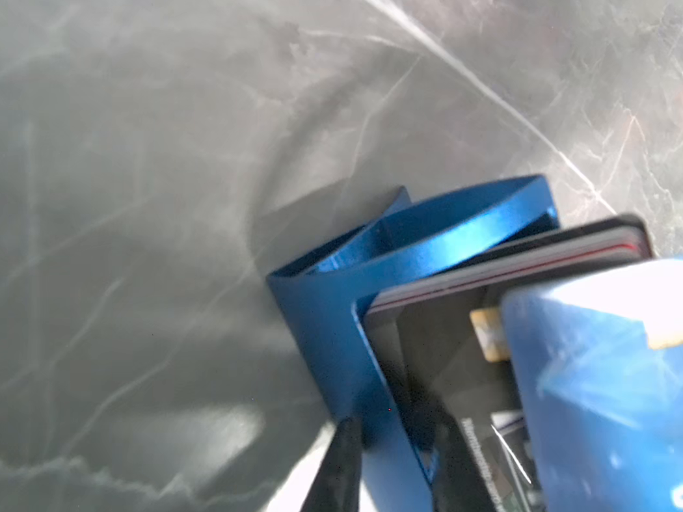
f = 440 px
To keep clear of the blue card at (x=678, y=372), should the operator jog the gripper to the right or left, as seen in the camera image?
Answer:
Left
Is the black card at (x=442, y=359) the wrong answer to 'which is more to the left in this image, the black card at (x=442, y=359) or the blue card at (x=678, y=372)?'
Answer:
No
